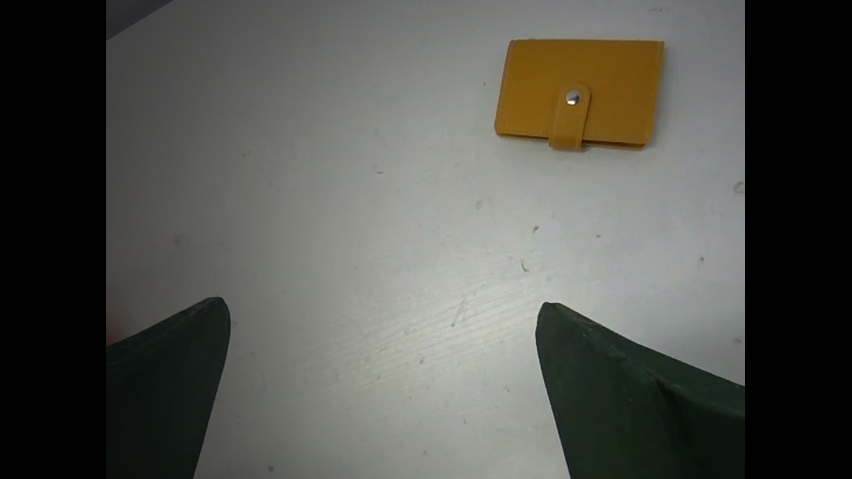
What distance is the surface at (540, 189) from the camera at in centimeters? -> About 38 cm.
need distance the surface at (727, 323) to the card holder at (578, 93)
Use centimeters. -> roughly 18 cm
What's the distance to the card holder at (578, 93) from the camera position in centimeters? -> 36 cm.
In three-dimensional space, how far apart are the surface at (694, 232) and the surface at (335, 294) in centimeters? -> Estimated: 26 cm.
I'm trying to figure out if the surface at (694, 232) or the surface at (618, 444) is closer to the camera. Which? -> It looks like the surface at (618, 444) is nearer.
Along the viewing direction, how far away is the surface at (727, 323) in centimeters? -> I'd say 33 cm.
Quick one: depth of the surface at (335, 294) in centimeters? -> 41 cm or so.
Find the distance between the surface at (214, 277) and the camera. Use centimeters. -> Close to 45 cm.
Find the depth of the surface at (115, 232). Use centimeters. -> About 49 cm from the camera.
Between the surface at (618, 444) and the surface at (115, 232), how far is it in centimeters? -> It's about 53 cm.
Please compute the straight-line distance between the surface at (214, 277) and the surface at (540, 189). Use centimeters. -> Around 29 cm, point to point.
